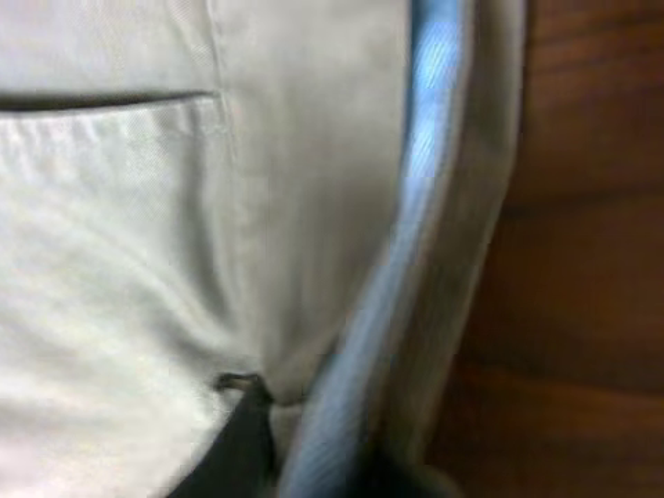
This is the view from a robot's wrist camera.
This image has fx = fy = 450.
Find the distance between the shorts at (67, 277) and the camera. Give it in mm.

The shorts at (67, 277) sits about 125 mm away.

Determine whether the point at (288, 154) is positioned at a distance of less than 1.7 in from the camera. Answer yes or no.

no

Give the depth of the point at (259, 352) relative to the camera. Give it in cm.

The depth is 10.9 cm.

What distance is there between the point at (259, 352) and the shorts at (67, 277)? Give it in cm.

Close to 6.4 cm.

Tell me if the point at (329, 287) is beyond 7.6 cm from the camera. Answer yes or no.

yes

